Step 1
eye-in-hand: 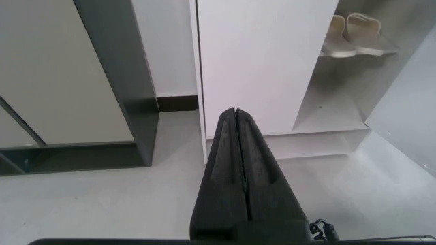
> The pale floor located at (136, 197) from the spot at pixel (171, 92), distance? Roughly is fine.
A string stretched from the pale floor located at (136, 197) to the spot at pixel (171, 92) would measure 15 in.
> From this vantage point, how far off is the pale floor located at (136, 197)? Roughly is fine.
The camera sees the pale floor located at (136, 197) at a depth of 26 in.
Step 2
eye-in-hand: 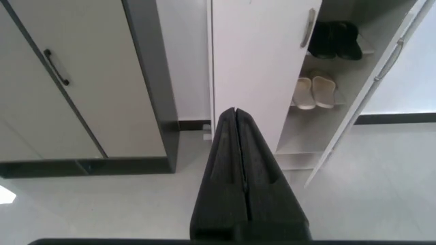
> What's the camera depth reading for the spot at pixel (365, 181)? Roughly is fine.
The range from the camera to the spot at pixel (365, 181) is 39 in.
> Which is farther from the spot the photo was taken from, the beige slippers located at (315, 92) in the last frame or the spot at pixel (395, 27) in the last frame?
Ranking the beige slippers located at (315, 92) in the last frame and the spot at pixel (395, 27) in the last frame by depth, the farther comes out as the beige slippers located at (315, 92) in the last frame.
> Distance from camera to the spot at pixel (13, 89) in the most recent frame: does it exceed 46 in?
No
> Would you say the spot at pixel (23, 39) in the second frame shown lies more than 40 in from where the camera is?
No
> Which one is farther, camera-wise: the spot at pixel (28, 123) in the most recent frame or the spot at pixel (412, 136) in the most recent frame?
Looking at the spot at pixel (28, 123) in the most recent frame and the spot at pixel (412, 136) in the most recent frame, the one further back is the spot at pixel (412, 136) in the most recent frame.
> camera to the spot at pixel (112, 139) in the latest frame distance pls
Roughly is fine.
The spot at pixel (112, 139) in the latest frame appears at a camera distance of 32 in.
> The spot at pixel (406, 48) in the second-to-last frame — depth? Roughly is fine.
The spot at pixel (406, 48) in the second-to-last frame sits 20 in from the camera.
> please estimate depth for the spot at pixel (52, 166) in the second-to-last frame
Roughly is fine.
The depth of the spot at pixel (52, 166) in the second-to-last frame is 28 in.
